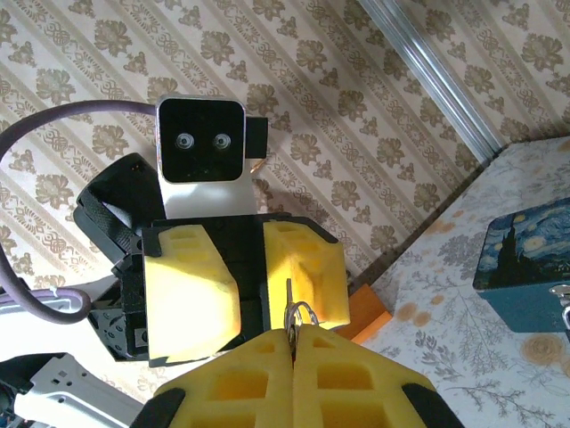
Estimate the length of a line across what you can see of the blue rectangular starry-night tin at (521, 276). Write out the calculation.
Physical span ≈ 14.5 cm
Edge pixels: (521, 210), (521, 332)
Apparent span = 332 - 210 = 122 px
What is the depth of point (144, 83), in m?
0.684
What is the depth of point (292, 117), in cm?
74.0
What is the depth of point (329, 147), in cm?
75.8
